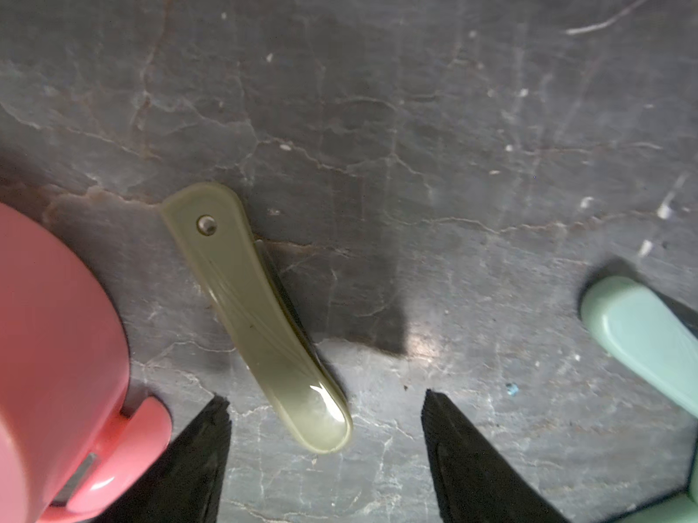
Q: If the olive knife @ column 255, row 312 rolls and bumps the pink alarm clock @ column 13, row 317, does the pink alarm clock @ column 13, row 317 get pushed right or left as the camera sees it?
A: left
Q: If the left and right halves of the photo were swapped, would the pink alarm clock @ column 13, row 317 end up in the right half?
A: yes
